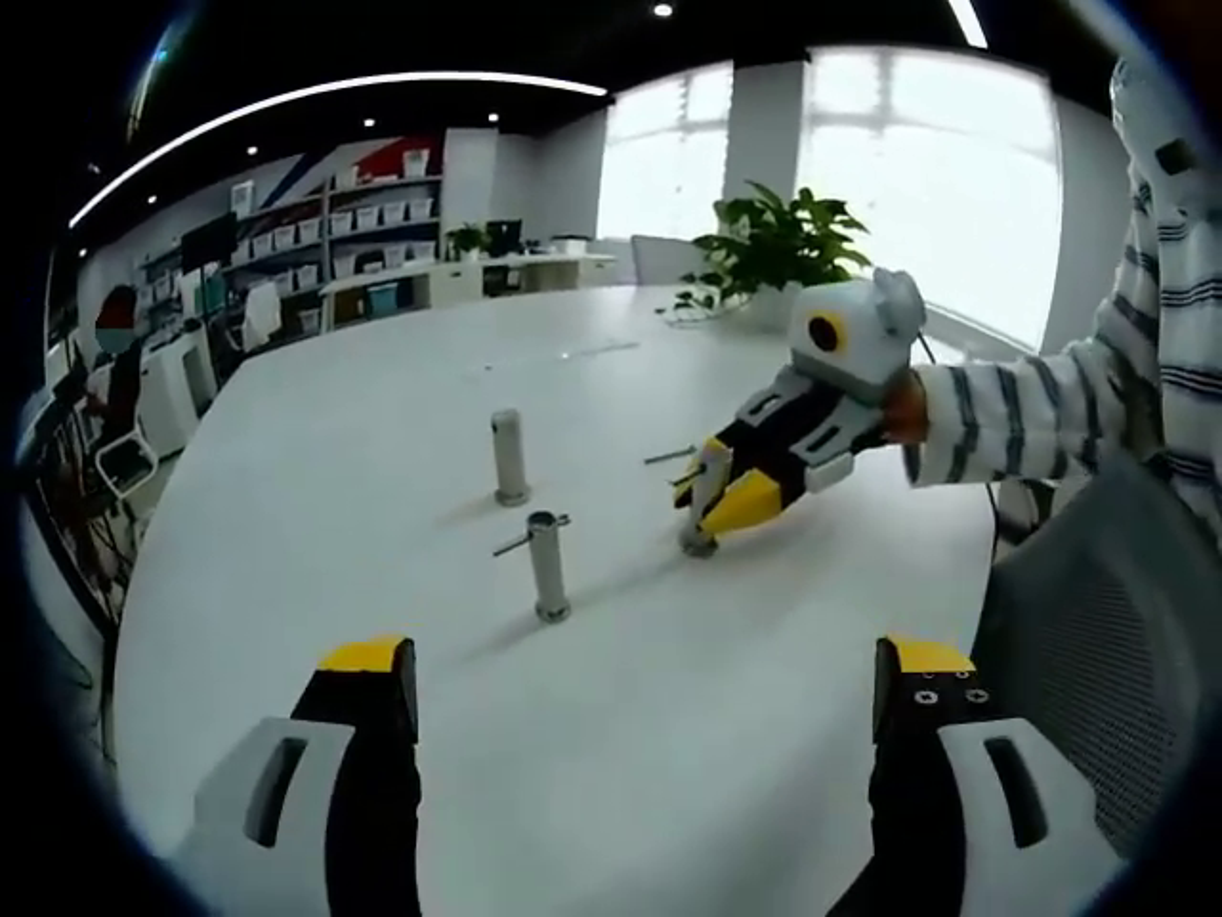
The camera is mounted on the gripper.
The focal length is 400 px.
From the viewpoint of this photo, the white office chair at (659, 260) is 54 inches away.
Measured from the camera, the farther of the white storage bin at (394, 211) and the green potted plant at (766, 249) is the white storage bin.
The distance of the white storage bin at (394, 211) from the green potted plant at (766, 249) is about 198 inches.
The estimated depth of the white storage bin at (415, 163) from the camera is 131 inches.
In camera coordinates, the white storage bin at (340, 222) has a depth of 126 inches.
